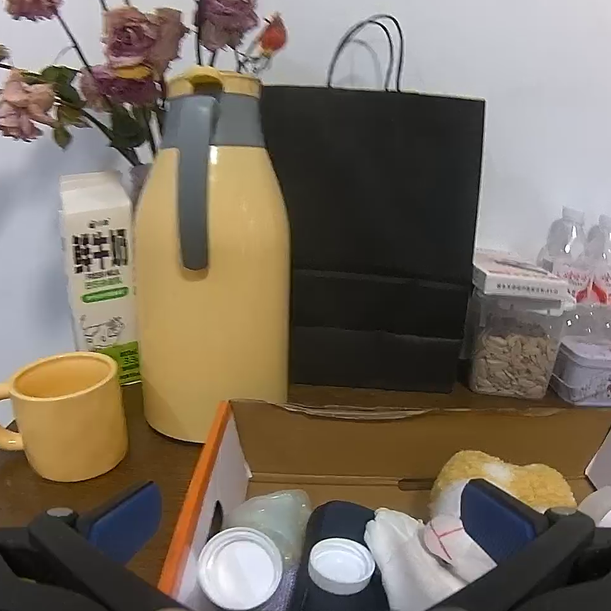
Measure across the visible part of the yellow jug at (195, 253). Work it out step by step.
Physical size ≈ 12.9 cm
Edge pixels: (134, 255), (289, 251)
Size in pixels = √((289 - 134)² + (255 - 251)²) = 155 px
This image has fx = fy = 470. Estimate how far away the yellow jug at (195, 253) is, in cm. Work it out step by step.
Depth = focal length × physical size / size in pixels = 470 × 12.9 / 155 = 39.1 cm
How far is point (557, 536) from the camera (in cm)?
8.1
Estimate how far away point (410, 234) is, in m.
0.468
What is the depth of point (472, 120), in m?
0.408
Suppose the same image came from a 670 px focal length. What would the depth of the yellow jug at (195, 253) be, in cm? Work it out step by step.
Depth = focal length × physical size / size in pixels = 670 × 12.9 / 155 = 55.8 cm
